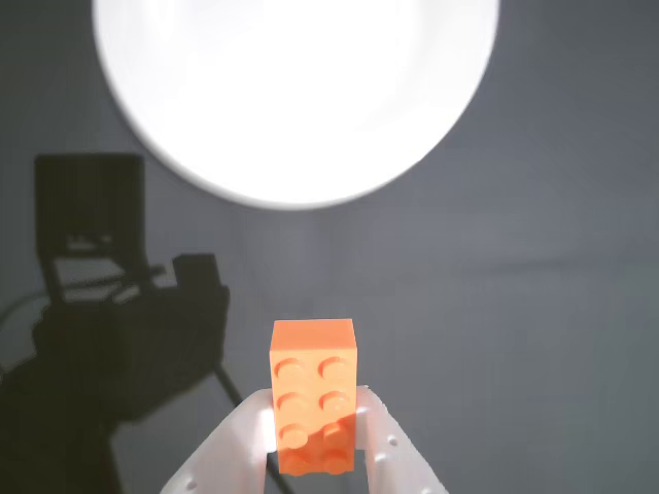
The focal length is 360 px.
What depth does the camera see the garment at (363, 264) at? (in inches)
No garment in view
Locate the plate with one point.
(300, 93)
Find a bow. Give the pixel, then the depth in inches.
Not in view
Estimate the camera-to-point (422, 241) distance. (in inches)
7.7 inches
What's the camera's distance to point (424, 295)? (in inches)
7.7 inches
